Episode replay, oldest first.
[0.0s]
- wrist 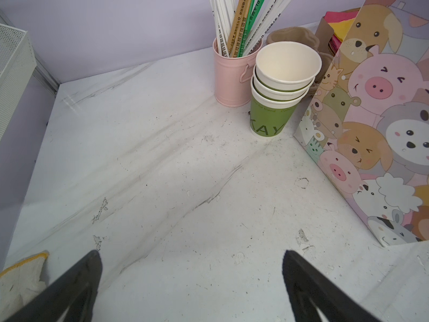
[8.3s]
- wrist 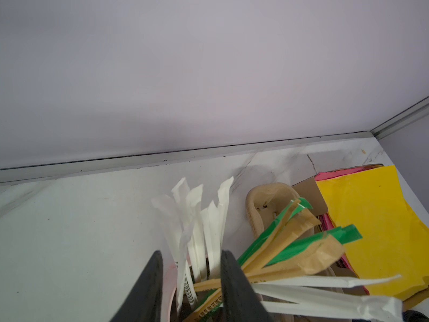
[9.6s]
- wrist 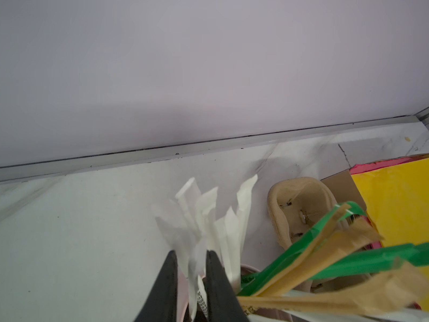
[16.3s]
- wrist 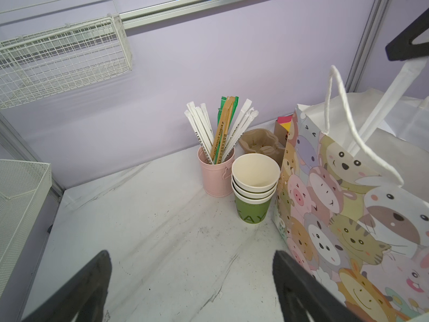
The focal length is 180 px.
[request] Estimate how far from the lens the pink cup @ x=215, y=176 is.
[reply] It's 44.6 cm away.
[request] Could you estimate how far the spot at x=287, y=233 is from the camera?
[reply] It's 36.5 cm away.
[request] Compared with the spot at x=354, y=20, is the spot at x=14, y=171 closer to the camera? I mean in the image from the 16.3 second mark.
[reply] yes
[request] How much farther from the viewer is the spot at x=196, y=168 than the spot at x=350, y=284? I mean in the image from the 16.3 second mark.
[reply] Around 34.5 cm deeper.
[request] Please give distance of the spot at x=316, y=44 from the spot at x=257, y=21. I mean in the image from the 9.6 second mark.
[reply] Around 9.2 cm, point to point.
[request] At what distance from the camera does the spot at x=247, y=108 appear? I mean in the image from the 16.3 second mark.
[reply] Somewhere near 42.2 cm.
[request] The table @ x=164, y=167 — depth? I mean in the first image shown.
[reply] I'd say 36.2 cm.
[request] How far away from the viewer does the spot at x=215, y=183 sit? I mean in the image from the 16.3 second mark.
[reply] 46.4 cm from the camera.
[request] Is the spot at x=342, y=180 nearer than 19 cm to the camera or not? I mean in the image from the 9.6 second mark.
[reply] no
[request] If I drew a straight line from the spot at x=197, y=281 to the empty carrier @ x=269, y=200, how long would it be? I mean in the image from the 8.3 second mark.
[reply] approx 20.4 cm
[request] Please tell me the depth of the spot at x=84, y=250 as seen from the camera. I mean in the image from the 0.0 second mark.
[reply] Estimated at 29.2 cm.
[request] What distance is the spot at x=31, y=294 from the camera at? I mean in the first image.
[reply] Around 24.3 cm.
